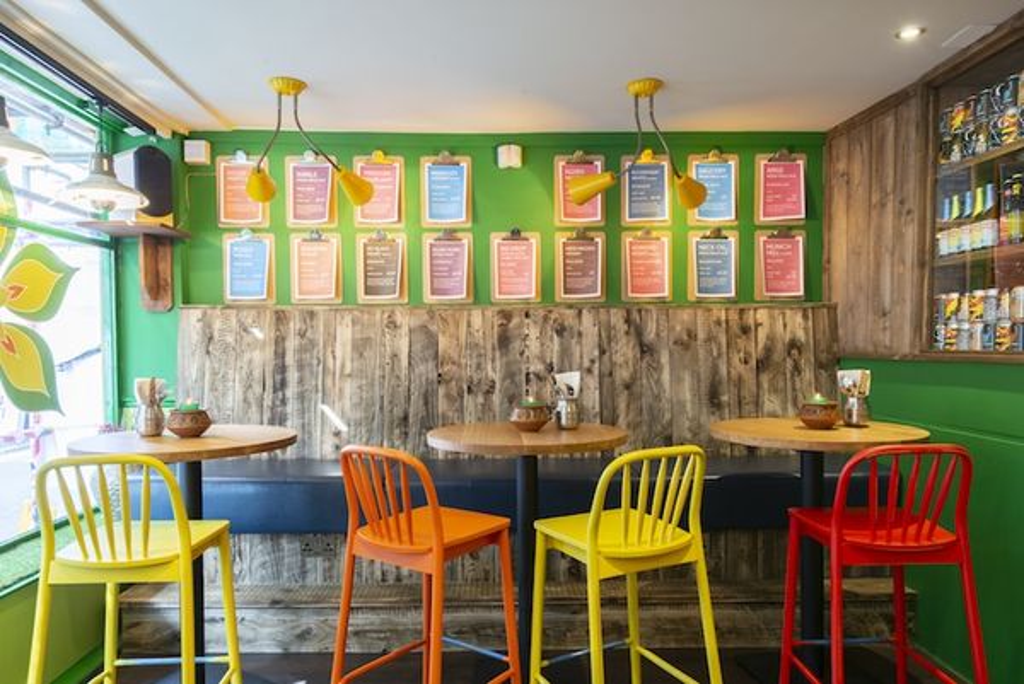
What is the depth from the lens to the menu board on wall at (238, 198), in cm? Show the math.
Edges: (231, 156), (231, 227)
True span parallel to the image plane ~ 37.9 cm
Span in pixels = 227 - 156 = 71 px
Focal length ~ 620 px
Distance = focal length * true span / span in pixels = 620 * 37.9 / 71 = 331.0 cm
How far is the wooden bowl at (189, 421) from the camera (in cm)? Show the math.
Edges: (166, 425), (212, 422)
True span parallel to the image plane ~ 16.3 cm
Span in pixels = sqrt((212 - 166)**2 + (425 - 422)**2) = 46 px
Distance = focal length * true span / span in pixels = 620 * 16.3 / 46 = 219.7 cm
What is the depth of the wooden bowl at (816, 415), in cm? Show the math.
Edges: (798, 415), (839, 415)
True span parallel to the image plane ~ 14.6 cm
Span in pixels = 839 - 798 = 41 px
Distance = focal length * true span / span in pixels = 620 * 14.6 / 41 = 220.8 cm
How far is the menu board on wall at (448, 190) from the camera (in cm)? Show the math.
Edges: (445, 153), (445, 228)
True span parallel to the image plane ~ 40.5 cm
Span in pixels = 228 - 153 = 75 px
Distance = focal length * true span / span in pixels = 620 * 40.5 / 75 = 334.8 cm
